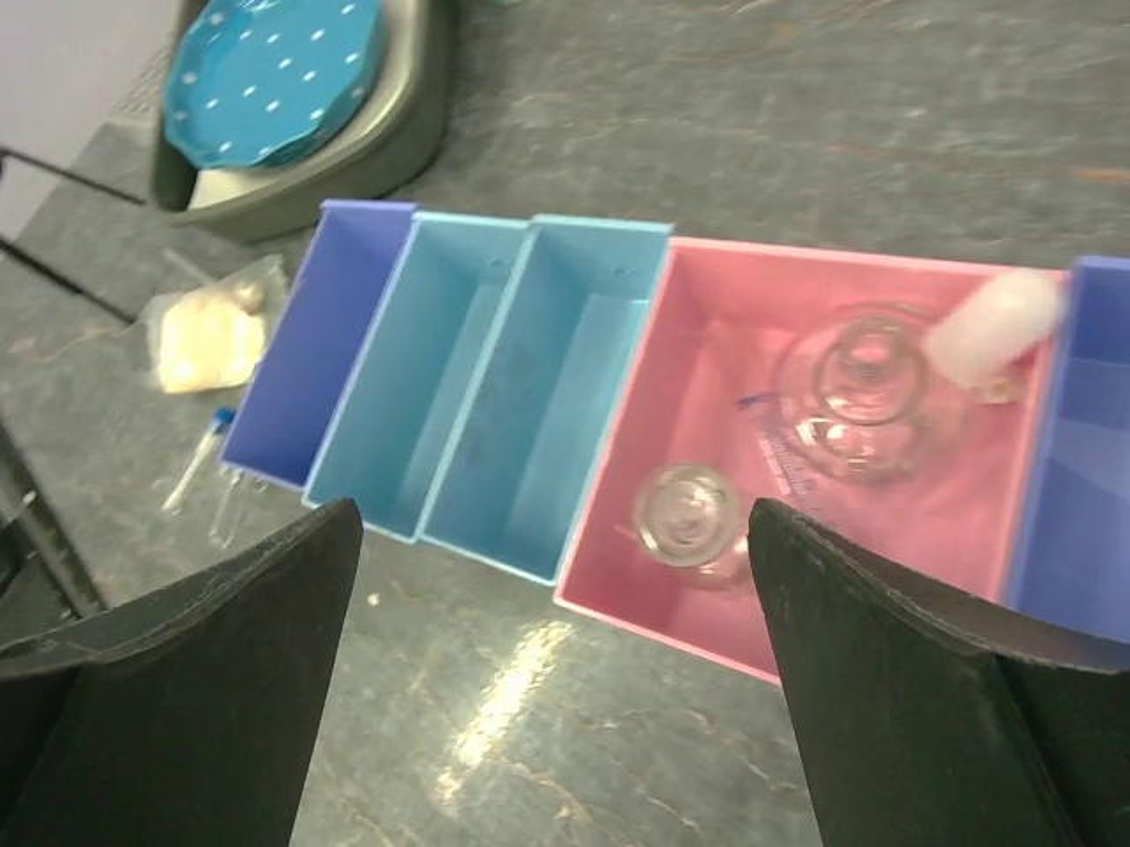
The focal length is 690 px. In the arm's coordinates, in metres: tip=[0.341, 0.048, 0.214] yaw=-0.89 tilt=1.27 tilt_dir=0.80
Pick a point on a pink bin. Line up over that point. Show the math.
Pink bin: pixel (735, 300)
Going straight down, the gripper lands at: (713, 616)
Error right in the picture ≈ 0.028 m
Error up in the picture ≈ 0.146 m
Picture right, in the arm's axes = (cos(yaw), sin(yaw)) = (cos(-0.89), sin(-0.89)) = (0.629, -0.777)
Picture up, in the arm's axes = (-sin(yaw), cos(yaw)) = (0.777, 0.629)
Move = error right · picture right + error up · picture up = 0.028 · (0.629, -0.777) + 0.146 · (0.777, 0.629) = (0.131, 0.070) m
New position = tip + move = (0.341, 0.048) + (0.131, 0.070) = (0.472, 0.118) m
Distance to move = √(0.131² + 0.070²) = 0.149 m
Lined up already (within 0.02 m)? 0.149 ≥ 0.02, so no
